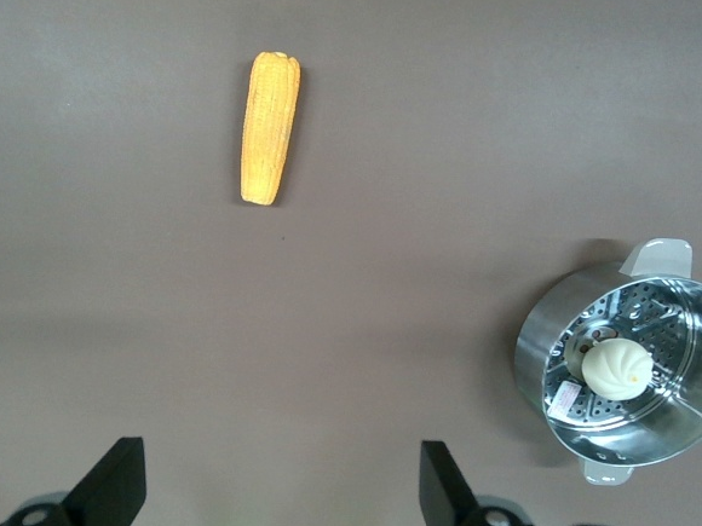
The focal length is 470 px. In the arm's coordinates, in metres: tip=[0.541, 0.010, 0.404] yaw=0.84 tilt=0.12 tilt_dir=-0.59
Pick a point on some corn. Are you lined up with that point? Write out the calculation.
Corn: at (275, 74)
Spot straight below the gripper: (298, 250)
Offset right in the picture ~ -0.018 m
Offset up in the picture ~ 0.188 m
Picture right, in the arm's axes = (cos(yaw), sin(yaw)) = (cos(0.84), sin(0.84)) = (0.667, 0.745)
Picture up, in the arm's axes = (-sin(yaw), cos(yaw)) = (-0.745, 0.667)
Move = offset right * picture right + offset up * picture up = -0.018 * (0.667, 0.745) + 0.188 * (-0.745, 0.667) = (-0.152, 0.112) m
Target = tip + move = (0.541, 0.010) + (-0.152, 0.112) = (0.389, 0.122) m
Length of the move = sqrt((-0.152)**2 + 0.112**2) = 0.189 m
Lined up (within 0.02 m)? 0.189 >= 0.02, so no
